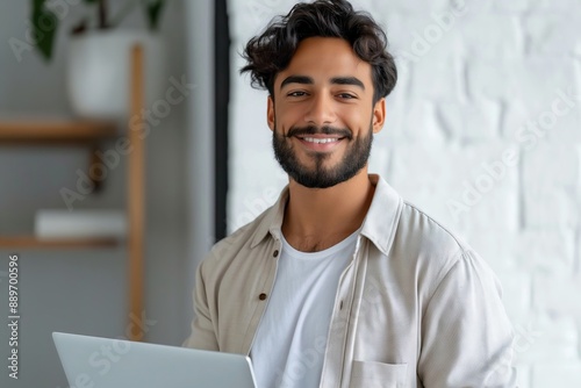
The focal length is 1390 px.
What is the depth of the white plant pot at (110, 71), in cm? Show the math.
Edges: (66, 73), (160, 73)
Real size ≈ 16.1 cm
Size in pixels = 160 - 66 = 94 px
Distance = focal length · real size / size in pixels = 1390 · 16.1 / 94 = 238.1 cm
